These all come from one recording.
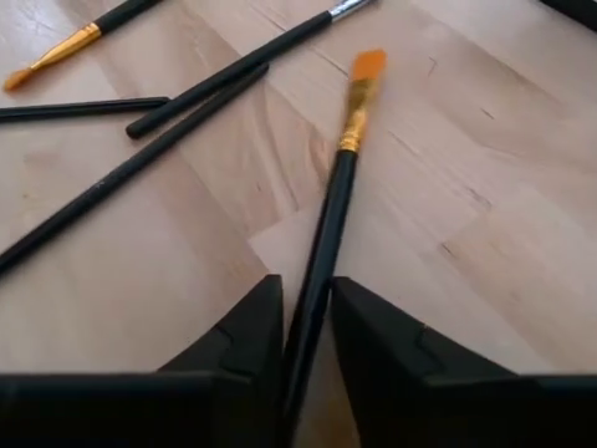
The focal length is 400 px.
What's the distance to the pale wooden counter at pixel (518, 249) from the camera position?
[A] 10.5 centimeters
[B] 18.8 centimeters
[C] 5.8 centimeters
[A] 10.5 centimeters

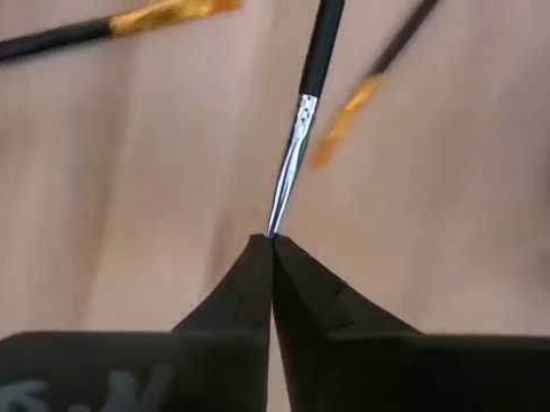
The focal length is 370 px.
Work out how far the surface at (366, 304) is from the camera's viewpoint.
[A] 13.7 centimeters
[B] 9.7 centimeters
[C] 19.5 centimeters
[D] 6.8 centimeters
[D] 6.8 centimeters

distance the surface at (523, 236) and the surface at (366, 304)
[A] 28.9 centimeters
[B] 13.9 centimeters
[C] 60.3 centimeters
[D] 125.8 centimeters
[B] 13.9 centimeters

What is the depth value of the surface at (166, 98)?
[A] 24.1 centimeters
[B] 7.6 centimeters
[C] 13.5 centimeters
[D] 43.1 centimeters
[C] 13.5 centimeters

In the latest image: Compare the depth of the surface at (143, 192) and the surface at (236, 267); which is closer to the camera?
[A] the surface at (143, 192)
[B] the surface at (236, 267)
[B] the surface at (236, 267)

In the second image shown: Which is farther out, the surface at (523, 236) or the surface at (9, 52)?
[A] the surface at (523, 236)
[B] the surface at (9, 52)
[A] the surface at (523, 236)

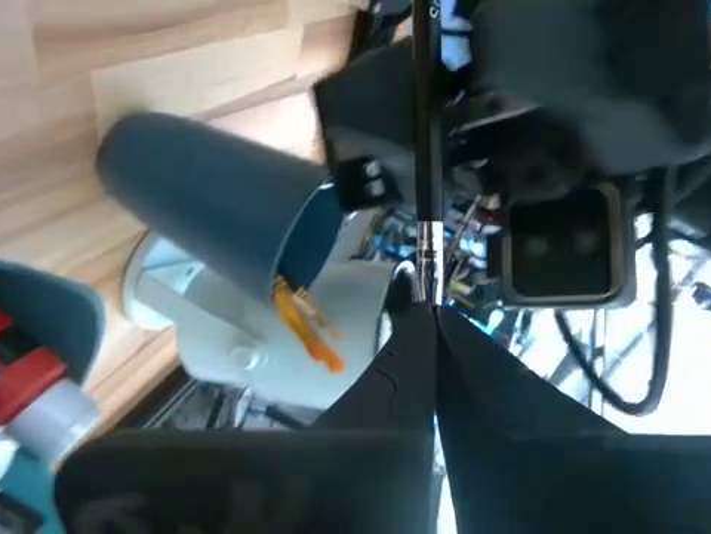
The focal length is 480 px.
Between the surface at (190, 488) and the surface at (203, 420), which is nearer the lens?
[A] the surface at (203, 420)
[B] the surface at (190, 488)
[B] the surface at (190, 488)

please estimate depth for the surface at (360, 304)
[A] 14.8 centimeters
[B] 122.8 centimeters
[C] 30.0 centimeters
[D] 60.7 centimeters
[C] 30.0 centimeters

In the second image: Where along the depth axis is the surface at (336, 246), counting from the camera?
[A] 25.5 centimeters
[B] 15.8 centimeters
[B] 15.8 centimeters

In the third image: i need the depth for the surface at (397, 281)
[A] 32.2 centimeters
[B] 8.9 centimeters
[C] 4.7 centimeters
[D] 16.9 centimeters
[A] 32.2 centimeters

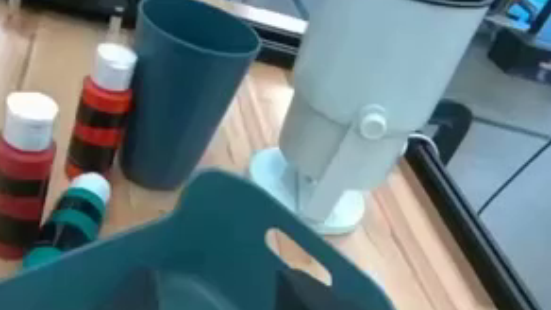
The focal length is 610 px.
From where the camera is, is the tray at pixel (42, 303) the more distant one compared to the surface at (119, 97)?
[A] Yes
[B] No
[B] No

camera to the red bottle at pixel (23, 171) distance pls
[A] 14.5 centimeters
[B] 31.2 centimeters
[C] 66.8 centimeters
[B] 31.2 centimeters

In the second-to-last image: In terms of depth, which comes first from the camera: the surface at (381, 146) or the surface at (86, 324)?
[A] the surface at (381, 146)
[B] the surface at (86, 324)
[A] the surface at (381, 146)

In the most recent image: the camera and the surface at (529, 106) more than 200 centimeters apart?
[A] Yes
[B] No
[A] Yes

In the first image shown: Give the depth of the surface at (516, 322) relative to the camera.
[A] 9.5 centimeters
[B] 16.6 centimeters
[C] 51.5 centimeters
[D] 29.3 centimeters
[A] 9.5 centimeters

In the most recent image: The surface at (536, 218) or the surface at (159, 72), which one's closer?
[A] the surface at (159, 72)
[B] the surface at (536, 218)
[A] the surface at (159, 72)

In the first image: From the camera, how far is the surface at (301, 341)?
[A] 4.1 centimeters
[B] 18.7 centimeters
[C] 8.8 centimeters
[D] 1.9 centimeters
[C] 8.8 centimeters

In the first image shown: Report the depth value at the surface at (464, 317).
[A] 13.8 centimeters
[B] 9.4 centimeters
[B] 9.4 centimeters

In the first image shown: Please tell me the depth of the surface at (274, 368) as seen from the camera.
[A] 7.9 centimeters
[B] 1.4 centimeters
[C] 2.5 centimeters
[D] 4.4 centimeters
[A] 7.9 centimeters

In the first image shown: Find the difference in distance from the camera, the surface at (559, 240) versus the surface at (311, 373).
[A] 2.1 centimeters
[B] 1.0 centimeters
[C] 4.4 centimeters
[A] 2.1 centimeters

